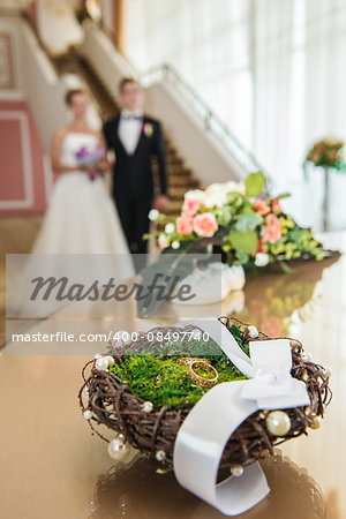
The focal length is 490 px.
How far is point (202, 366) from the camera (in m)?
0.694
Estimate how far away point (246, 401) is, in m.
0.573
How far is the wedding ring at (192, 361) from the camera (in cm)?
78.5
